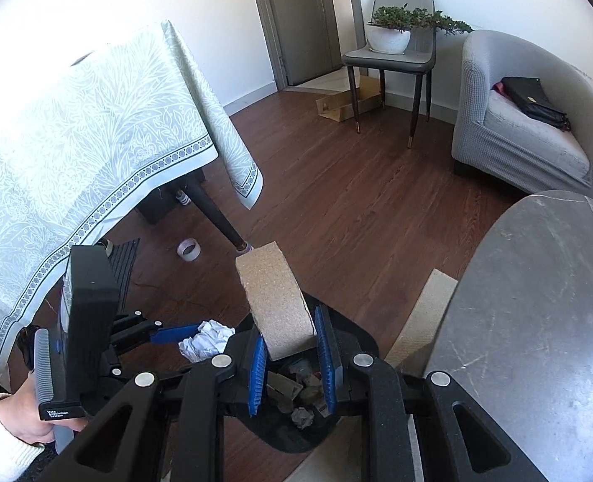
How far back from the lens is the paper ball at column 207, row 335 (mm)? No need to be exact. Answer: 222 millimetres
Please determine whether the empty cardboard tape roll at column 276, row 298 is closer to the camera than the surface at column 277, row 96. Answer: yes
Can you tell how far the surface at column 471, row 270 is from the camera (mm)? No need to be exact. Answer: 136 millimetres
In three-dimensional space, how far apart are the empty cardboard tape roll at column 276, row 298 and the paper ball at column 207, row 335 (mm)? No need to be exact. Answer: 162 millimetres
Find the depth of the surface at column 300, row 334. [mm] No need to be exact. Answer: 96 millimetres
Which one is closer up, the surface at column 488, row 393 or the surface at column 335, row 246? Answer: the surface at column 488, row 393
